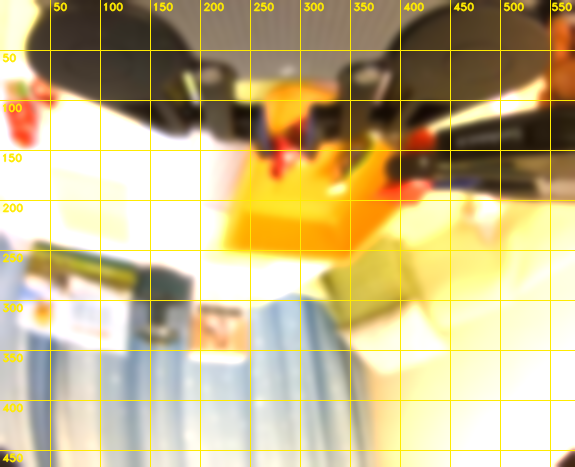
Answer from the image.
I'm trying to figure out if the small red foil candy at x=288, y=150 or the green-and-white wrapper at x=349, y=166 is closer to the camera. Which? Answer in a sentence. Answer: It looks like the small red foil candy is nearer.
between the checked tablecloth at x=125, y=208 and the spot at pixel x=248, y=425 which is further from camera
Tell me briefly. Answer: the spot at pixel x=248, y=425
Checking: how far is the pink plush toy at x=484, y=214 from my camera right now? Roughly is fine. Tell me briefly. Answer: Depth: 96 cm.
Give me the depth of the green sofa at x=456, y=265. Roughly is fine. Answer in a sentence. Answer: That's 107 cm.
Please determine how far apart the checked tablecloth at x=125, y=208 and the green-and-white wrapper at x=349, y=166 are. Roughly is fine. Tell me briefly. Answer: Roughly 34 cm.
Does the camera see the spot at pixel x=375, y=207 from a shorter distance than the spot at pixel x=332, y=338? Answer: yes
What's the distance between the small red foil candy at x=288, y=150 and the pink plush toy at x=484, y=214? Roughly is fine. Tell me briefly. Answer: About 119 cm, straight-line.
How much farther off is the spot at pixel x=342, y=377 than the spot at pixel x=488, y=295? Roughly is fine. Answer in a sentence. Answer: Depth difference is 34 cm.
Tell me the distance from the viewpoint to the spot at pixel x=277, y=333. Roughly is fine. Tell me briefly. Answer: 118 cm.
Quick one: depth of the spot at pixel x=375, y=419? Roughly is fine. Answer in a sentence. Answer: The camera is 124 cm from the spot at pixel x=375, y=419.
